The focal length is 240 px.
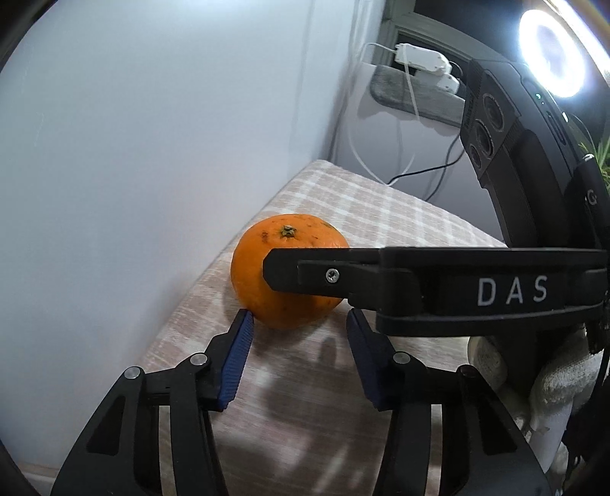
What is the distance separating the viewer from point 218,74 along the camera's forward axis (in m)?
0.095

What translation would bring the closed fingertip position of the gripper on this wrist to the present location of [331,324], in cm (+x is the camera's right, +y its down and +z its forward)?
(2.2, 1.4, 2.6)

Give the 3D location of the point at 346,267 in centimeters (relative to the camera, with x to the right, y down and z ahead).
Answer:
(1.6, 0.5, 8.1)

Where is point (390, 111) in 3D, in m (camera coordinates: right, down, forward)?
(0.184, -0.290, 0.387)

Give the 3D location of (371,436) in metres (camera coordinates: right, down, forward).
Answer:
(0.041, 0.105, 0.101)

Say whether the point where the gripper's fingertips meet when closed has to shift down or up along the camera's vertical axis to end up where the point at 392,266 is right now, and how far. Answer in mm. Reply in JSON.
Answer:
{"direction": "up", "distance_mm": 32}

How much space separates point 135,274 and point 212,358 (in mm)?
64

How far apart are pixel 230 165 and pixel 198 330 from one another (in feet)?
0.376

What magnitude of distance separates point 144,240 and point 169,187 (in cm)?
3.0

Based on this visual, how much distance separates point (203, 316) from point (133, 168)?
0.102m

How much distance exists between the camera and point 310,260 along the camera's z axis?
0.094m

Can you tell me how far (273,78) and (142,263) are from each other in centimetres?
16.4

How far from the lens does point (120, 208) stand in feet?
0.258

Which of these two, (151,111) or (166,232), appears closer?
(151,111)

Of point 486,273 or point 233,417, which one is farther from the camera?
point 233,417

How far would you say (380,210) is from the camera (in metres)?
0.281

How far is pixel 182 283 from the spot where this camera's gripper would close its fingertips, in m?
0.083

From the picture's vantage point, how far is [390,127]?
1.345 ft

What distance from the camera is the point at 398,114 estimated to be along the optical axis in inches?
15.15

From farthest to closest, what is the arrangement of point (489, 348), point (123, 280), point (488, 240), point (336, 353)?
point (488, 240), point (336, 353), point (123, 280), point (489, 348)

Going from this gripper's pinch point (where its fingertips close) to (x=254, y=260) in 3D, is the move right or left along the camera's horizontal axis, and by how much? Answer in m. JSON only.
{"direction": "left", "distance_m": 0.024}

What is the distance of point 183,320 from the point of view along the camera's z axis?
137 millimetres

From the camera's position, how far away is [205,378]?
0.068 m

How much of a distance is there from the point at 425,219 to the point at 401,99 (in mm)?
263

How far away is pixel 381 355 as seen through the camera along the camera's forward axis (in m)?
0.079

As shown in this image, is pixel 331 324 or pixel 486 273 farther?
pixel 331 324

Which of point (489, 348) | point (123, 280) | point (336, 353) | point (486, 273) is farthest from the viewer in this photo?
point (336, 353)
